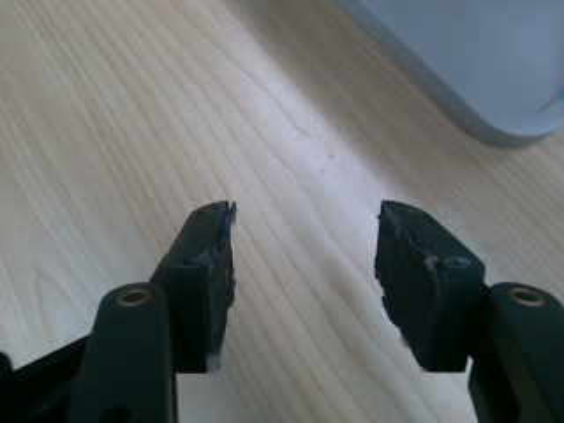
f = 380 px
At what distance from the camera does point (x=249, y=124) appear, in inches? 6.7 in
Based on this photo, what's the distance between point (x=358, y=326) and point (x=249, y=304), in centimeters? 4.3 cm
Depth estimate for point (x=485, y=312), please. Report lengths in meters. 0.070 m
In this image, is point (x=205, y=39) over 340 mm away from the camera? no
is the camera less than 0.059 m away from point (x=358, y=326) no
